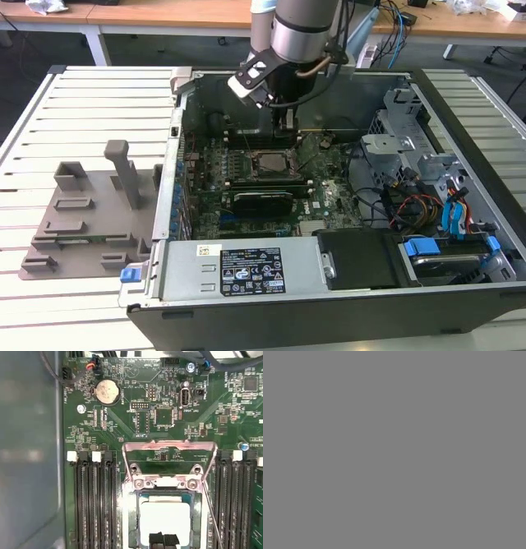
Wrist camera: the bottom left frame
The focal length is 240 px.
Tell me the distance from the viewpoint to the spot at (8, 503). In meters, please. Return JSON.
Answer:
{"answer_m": 0.145}
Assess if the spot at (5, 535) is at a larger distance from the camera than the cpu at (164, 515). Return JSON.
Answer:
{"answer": false}
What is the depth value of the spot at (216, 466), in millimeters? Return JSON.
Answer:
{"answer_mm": 205}
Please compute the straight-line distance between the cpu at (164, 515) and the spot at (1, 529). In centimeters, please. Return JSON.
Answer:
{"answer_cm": 12.3}
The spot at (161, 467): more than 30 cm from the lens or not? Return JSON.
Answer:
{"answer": false}
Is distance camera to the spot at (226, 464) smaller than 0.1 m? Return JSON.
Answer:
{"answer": false}
